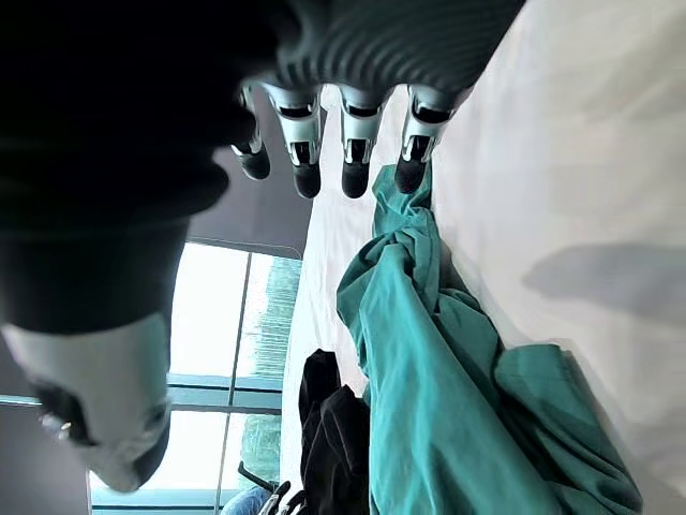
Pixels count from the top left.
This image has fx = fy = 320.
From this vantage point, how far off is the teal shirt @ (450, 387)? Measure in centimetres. 19.1 centimeters
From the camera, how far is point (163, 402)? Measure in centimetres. 7.9 centimeters
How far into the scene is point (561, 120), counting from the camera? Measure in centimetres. 19.1 centimeters
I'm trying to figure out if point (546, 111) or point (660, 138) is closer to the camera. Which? point (660, 138)
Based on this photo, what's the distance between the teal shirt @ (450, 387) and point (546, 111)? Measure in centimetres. 18.0 centimeters
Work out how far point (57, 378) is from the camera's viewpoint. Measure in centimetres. 6.1 centimeters
